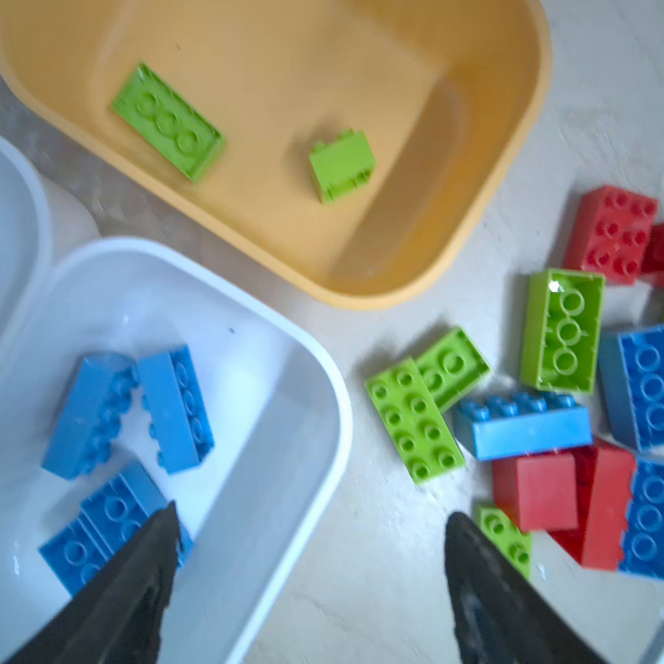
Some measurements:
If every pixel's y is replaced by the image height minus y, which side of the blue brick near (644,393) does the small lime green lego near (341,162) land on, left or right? left
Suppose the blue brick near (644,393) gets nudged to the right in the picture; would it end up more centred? no
